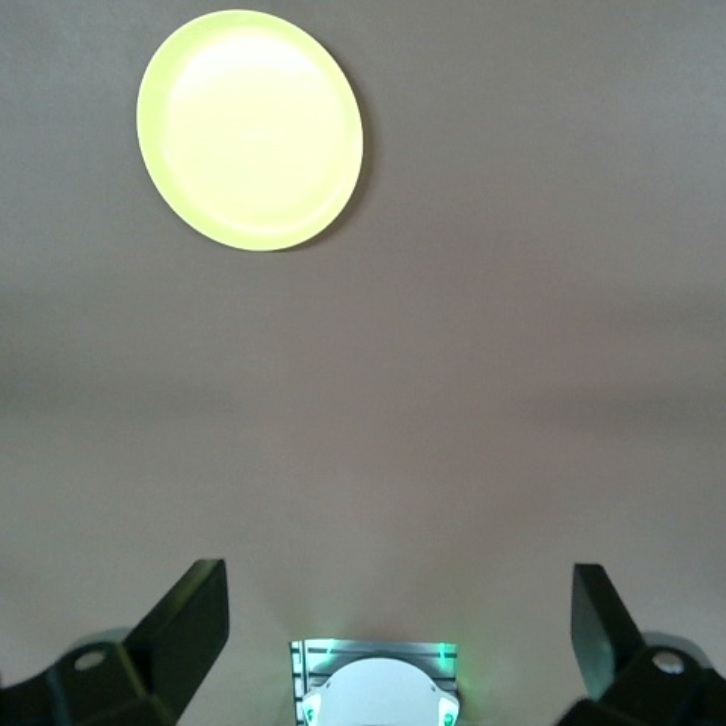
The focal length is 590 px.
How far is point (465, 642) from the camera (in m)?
0.695
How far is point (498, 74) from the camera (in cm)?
48.1
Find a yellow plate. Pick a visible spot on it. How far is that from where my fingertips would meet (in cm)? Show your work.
Where the fingertips would meet: pixel (406, 578), depth: about 16.4 cm
Yellow plate: pixel (250, 129), depth: about 49.1 cm
Forward = object depth - fingertip depth = 49.1 - 16.4 = 32.7 cm
Right of the fingertips: about -15.4 cm
Down from the fingertips: about -25.9 cm
Straight-line distance = sqrt(forward^2 + right^2 + down^2) = sqrt(32.7^2 + (-15.4)^2 + (-25.9)^2) = 44.5 cm
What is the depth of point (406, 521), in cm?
63.4
